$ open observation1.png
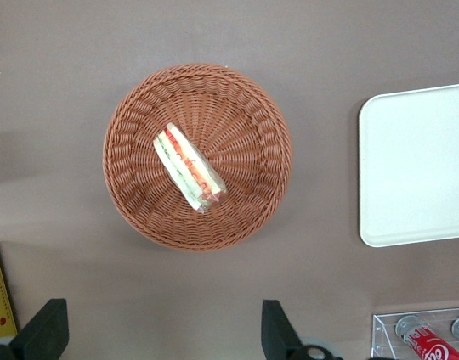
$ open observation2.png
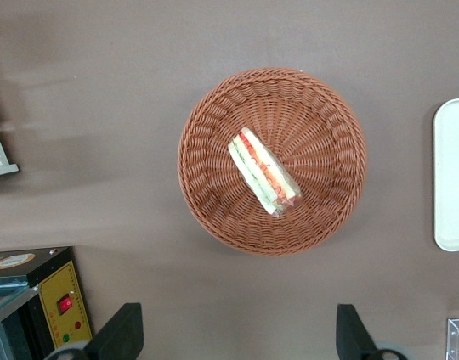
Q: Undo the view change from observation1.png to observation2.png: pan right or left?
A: Right.
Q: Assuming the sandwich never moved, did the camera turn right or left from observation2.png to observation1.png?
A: Right.
